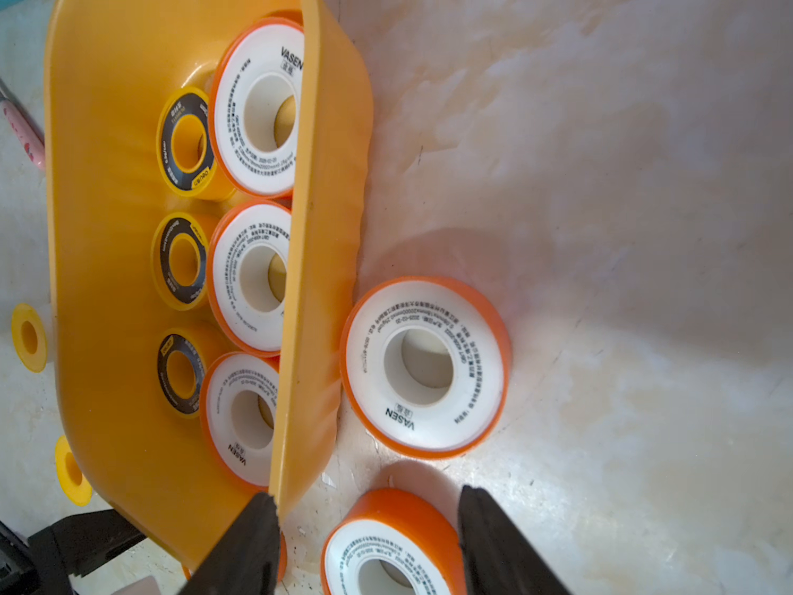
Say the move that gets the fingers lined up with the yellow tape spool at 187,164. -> 11.0 cm left and 6.5 cm up to line up with the yellow tape spool at 187,164.
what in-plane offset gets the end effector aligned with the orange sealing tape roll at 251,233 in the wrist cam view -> Needs 6.2 cm left and 3.9 cm up to point at the orange sealing tape roll at 251,233.
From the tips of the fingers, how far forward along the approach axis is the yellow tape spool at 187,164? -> Approx. 16.1 cm.
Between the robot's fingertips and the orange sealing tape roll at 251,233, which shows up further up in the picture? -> In the picture, the orange sealing tape roll at 251,233 appears further up.
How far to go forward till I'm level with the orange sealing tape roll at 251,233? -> Roughly 11.7 cm ahead of the tips.
